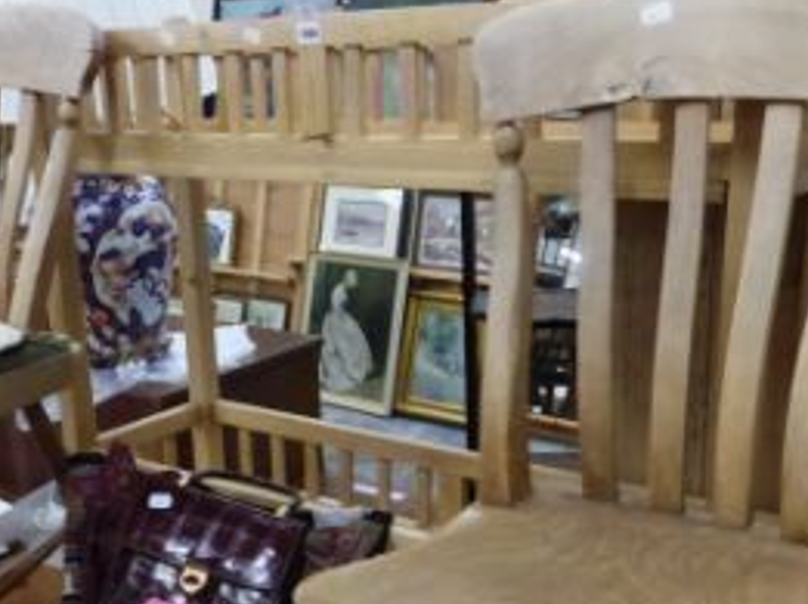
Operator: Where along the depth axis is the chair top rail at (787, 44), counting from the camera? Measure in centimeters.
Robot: The camera is 113.8 cm from the chair top rail at (787, 44).
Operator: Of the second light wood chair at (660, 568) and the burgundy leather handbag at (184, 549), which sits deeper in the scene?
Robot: The burgundy leather handbag, it's more distant.
